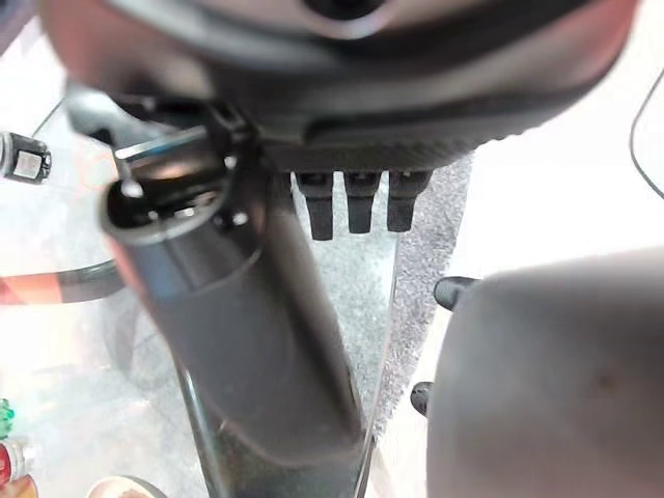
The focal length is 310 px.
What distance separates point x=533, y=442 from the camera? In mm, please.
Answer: ~127 millimetres
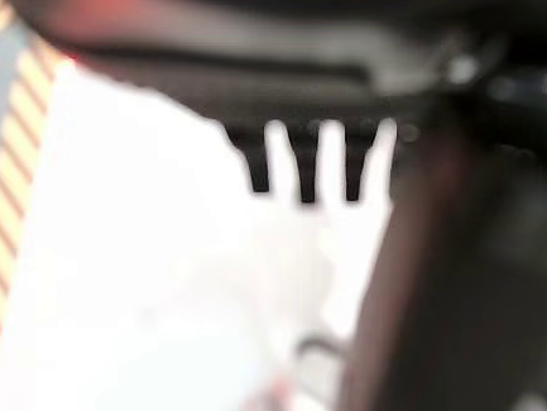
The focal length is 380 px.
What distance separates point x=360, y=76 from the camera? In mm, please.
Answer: ~54 millimetres
